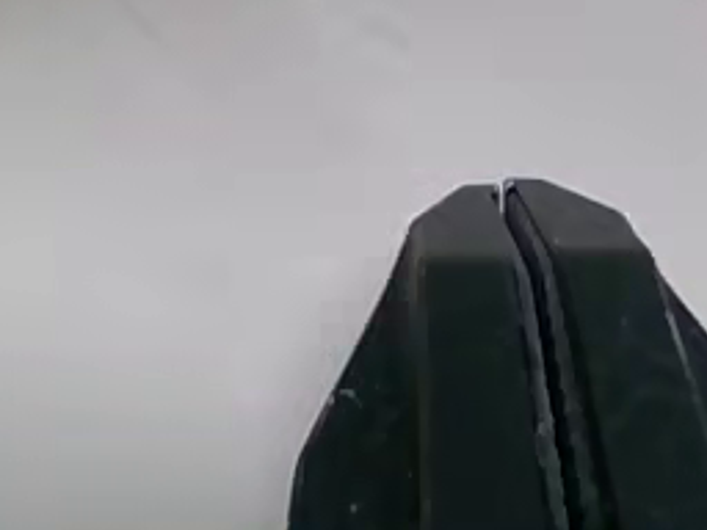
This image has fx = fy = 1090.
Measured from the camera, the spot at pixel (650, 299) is 7.1 centimetres away.
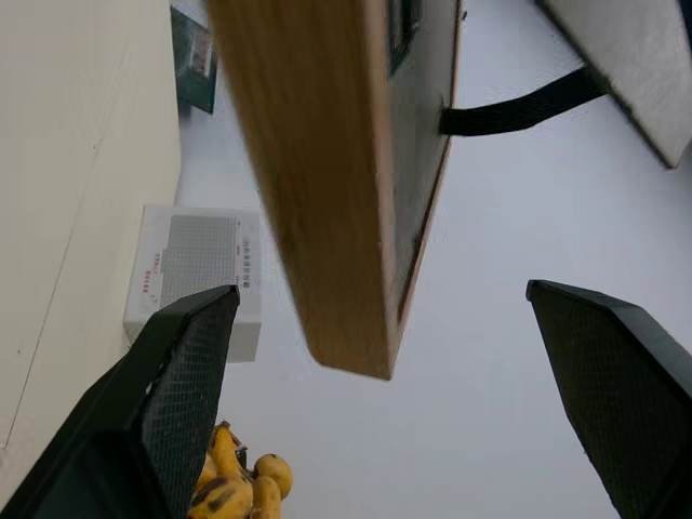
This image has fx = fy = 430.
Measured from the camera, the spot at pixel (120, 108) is 39.9 centimetres away.
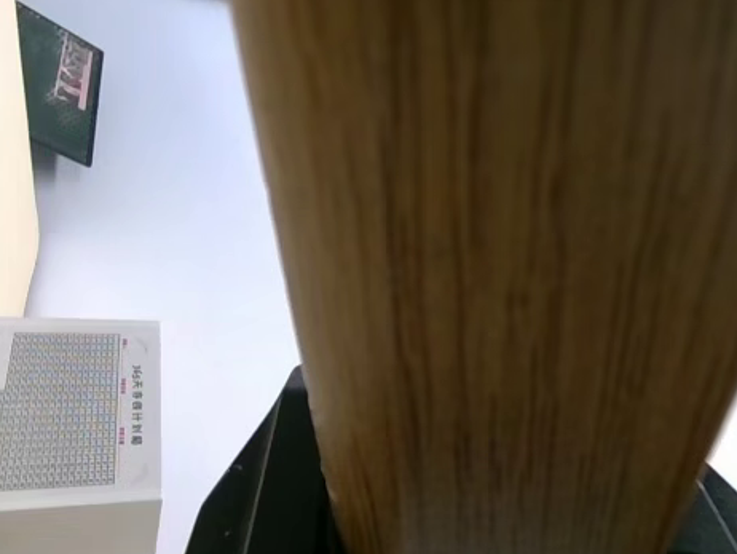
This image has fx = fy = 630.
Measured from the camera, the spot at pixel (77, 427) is 43.1 centimetres away.
